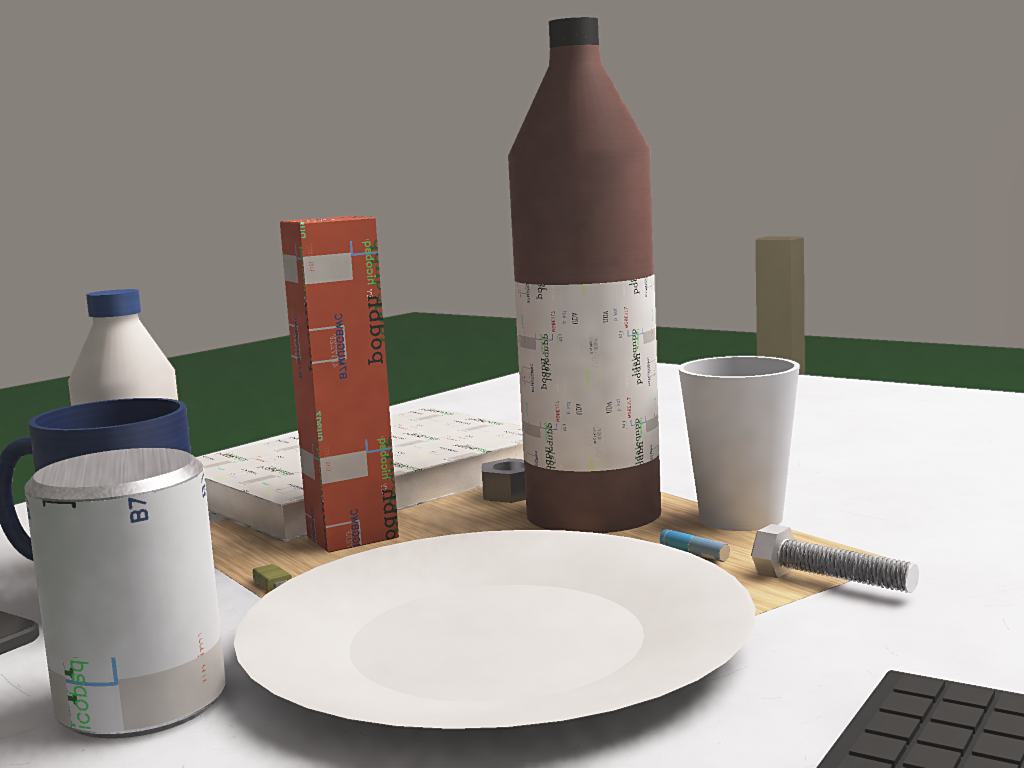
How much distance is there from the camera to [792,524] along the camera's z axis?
747 millimetres

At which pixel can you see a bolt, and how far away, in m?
(828, 561), 0.633 m

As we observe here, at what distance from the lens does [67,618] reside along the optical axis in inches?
19.68

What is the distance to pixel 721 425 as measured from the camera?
722 mm

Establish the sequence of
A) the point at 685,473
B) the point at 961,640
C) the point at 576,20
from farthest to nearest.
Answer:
1. the point at 685,473
2. the point at 576,20
3. the point at 961,640

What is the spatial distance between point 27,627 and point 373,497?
8.42 inches

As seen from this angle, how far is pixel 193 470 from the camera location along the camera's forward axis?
1.702 feet

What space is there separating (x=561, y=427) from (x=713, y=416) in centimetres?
9.2

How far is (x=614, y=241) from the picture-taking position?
71.8 centimetres

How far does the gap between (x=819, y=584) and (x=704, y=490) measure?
119 millimetres

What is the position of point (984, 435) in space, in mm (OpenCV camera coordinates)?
(367, 40, 940)

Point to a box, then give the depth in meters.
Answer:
(340, 380), 0.726 meters

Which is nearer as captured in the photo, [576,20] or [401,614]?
[401,614]

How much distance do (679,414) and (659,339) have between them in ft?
14.812

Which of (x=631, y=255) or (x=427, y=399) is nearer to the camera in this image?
(x=631, y=255)

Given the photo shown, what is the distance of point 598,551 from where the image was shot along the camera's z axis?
26.41 inches

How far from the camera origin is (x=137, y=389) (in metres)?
0.704

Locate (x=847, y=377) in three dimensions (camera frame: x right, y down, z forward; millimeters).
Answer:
(1232, -24, 4438)

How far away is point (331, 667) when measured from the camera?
0.551 metres
